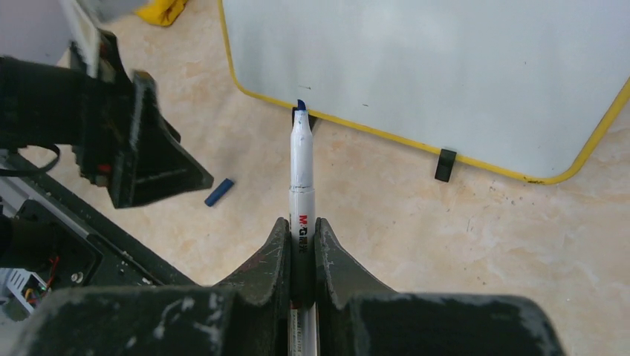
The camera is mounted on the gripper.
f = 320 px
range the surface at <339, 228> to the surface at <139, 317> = 11.8 inches.
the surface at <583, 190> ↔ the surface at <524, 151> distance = 2.8 inches.
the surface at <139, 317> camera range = 1.3 inches.
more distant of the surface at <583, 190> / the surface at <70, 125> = The surface at <583, 190>.
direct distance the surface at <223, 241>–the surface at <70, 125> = 7.6 inches.
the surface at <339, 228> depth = 12.9 inches.
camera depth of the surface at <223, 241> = 14.5 inches.
